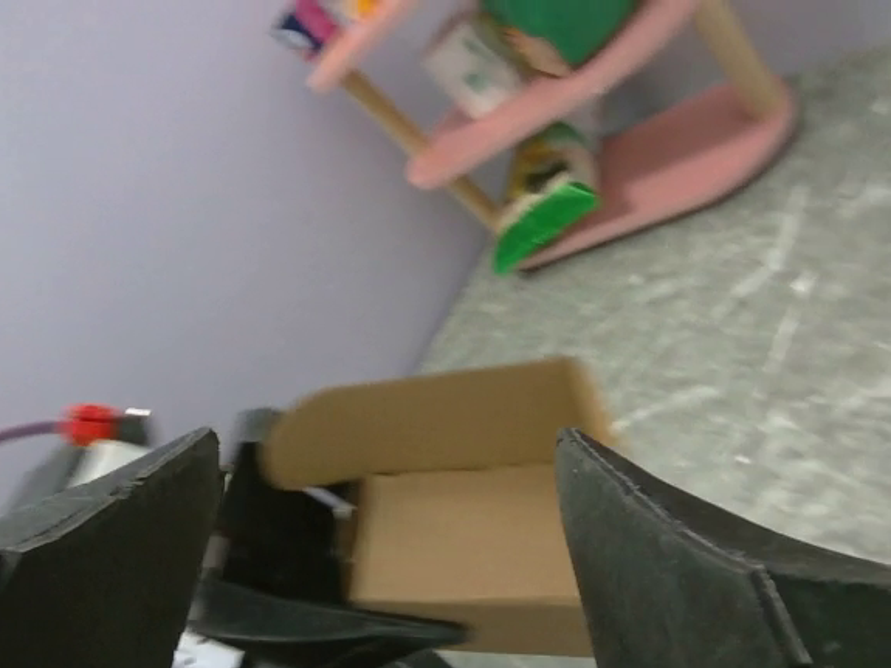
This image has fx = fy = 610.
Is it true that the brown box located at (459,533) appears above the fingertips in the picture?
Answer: No.
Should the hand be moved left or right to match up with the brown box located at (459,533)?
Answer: Right.
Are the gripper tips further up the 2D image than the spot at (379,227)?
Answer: No.
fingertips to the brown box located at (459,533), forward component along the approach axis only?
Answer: ~2.9 centimetres.
